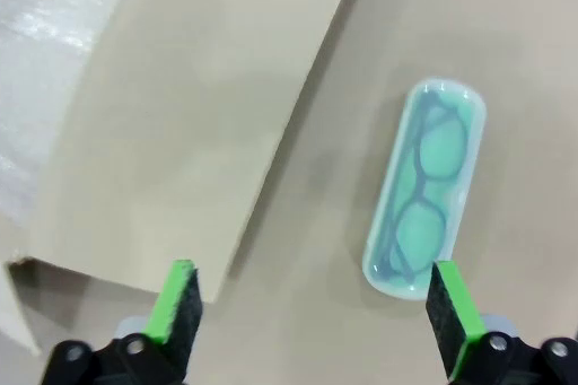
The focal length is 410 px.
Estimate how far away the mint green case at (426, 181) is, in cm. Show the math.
Actual size ≈ 16.5 cm
Edges: (395, 296), (455, 81)
Size in pixels = √((455 - 395)² + (296 - 81)²) = 223 px
Distance = focal length · actual size / size in pixels = 410 · 16.5 / 223 = 30.3 cm
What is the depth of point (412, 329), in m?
0.295
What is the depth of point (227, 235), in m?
0.246
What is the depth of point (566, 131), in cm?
32.2
